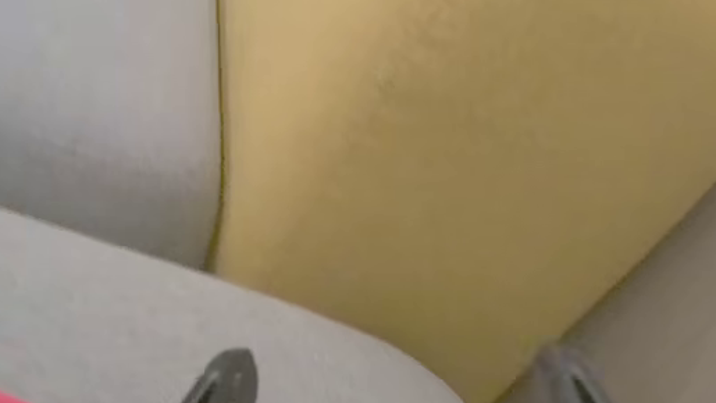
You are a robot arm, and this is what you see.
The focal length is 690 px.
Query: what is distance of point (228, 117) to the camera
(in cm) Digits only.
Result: 67.7
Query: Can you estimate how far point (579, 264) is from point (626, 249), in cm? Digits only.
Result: 3.9
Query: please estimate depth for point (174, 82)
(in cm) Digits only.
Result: 64.2
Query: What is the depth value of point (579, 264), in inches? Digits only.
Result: 21.1
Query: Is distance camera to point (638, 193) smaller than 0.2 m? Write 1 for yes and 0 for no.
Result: 0
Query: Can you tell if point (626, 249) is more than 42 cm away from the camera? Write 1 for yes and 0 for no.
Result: 1
